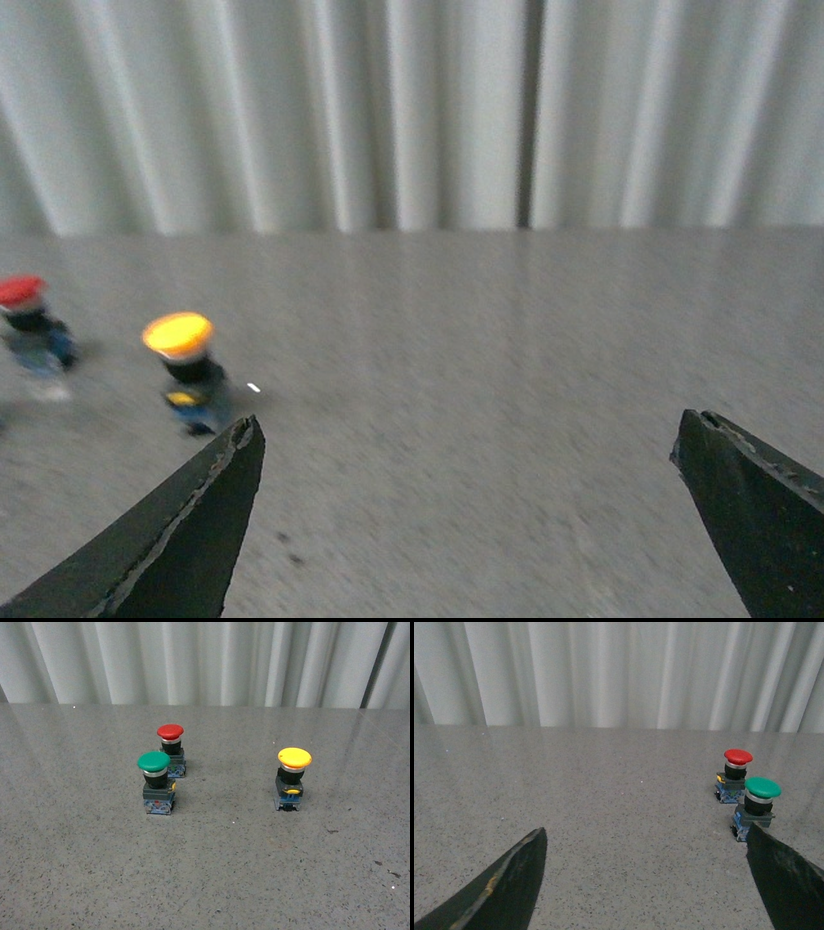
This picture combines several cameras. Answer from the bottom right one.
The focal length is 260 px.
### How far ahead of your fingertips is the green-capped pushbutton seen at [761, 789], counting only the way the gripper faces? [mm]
~159 millimeters

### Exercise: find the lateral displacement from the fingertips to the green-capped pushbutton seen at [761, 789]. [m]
right: 0.148 meters

